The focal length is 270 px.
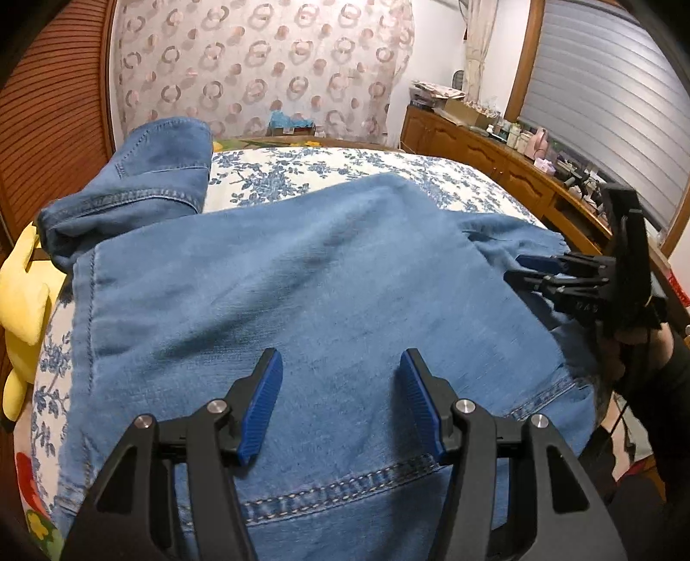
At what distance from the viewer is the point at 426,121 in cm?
174.0

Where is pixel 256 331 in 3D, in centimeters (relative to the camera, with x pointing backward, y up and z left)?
(-12.4, -2.2, 4.3)

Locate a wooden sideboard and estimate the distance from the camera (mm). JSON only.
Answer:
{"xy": [483, 155], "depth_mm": 1342}

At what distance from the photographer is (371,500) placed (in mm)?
77

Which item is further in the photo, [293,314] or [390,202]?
[390,202]

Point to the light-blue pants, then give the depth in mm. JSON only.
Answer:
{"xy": [302, 275], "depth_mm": 153}

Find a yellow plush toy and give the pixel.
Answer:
(24, 292)

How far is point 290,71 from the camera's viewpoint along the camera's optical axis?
4.718ft

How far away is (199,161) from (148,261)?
0.164 m

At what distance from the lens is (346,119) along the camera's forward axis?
1.836 m

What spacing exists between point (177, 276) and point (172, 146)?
0.236m

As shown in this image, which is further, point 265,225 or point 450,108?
point 450,108

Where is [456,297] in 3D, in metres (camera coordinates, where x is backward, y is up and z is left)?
(-0.165, -0.007, -0.075)

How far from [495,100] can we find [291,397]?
2.346 m

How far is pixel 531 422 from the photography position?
2.36 inches

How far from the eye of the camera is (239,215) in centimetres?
17.5

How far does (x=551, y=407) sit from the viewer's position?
11.0 centimetres

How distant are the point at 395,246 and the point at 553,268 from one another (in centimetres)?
19.1

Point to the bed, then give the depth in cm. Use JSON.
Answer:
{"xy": [328, 168], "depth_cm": 34.1}

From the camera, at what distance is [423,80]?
5.633 feet
